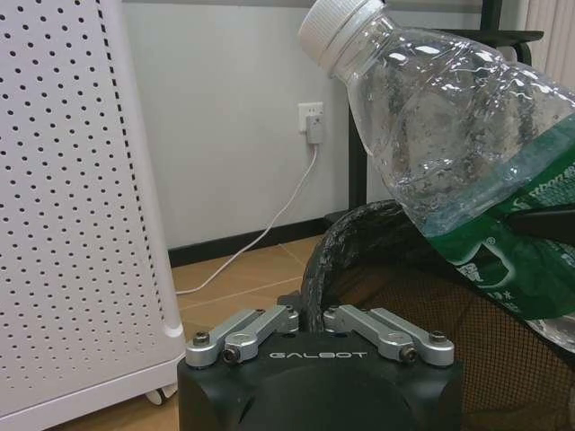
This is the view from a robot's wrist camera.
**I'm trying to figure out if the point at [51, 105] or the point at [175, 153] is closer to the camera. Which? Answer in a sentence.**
Checking the point at [51, 105] against the point at [175, 153], the one with less depth is the point at [51, 105].

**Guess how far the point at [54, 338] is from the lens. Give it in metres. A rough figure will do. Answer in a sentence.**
The point at [54, 338] has a depth from the camera of 0.45 m.

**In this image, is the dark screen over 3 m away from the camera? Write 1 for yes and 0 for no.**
I don't see a dark screen.

